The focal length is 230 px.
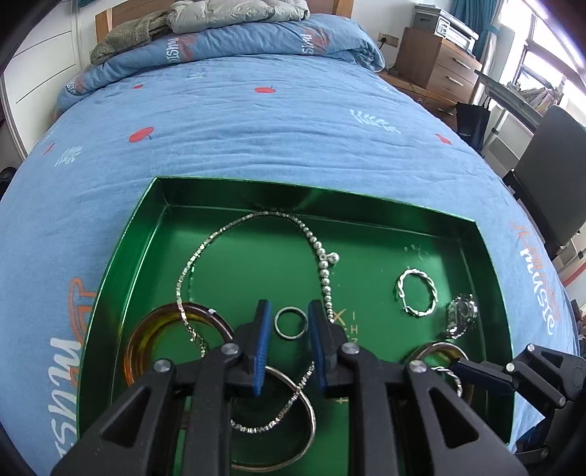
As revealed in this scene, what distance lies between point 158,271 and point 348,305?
0.455 ft

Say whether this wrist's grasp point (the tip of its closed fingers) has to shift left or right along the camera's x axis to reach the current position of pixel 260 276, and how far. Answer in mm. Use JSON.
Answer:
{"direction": "left", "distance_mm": 20}

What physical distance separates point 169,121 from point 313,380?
37.7 centimetres

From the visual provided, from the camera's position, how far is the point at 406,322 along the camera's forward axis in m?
0.142

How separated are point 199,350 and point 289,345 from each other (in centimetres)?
5.6

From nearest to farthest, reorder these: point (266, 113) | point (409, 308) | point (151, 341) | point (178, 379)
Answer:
point (178, 379) → point (151, 341) → point (409, 308) → point (266, 113)

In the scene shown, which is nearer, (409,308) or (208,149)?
(409,308)

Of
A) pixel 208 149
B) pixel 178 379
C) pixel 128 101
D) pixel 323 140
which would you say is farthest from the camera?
pixel 128 101

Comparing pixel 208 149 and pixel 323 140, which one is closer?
pixel 208 149

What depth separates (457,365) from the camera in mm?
107

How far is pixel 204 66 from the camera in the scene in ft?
1.695

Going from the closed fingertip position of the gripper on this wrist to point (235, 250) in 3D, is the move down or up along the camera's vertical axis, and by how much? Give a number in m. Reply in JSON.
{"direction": "up", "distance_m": 0.032}

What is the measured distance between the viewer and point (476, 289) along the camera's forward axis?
0.511ft

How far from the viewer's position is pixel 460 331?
128mm

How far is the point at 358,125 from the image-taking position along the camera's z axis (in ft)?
1.031

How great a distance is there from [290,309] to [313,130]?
249 millimetres

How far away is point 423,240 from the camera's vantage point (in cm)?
18.5

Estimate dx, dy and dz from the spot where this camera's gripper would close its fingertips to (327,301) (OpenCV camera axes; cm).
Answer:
(2.5, 0.1, 1.4)

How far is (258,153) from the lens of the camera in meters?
0.238

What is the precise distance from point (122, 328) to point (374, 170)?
0.293 metres

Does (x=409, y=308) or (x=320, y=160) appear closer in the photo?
(x=409, y=308)

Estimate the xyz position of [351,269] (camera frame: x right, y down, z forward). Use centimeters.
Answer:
(4.5, 1.7, 16.2)

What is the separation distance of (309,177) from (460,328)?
0.198 meters

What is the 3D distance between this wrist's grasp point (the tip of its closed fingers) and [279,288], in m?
0.021

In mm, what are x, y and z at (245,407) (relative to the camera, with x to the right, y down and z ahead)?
(-25, 93, 104)

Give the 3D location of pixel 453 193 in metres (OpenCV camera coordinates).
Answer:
(0.229, -0.074, 0.247)

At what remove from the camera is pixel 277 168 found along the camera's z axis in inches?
8.86
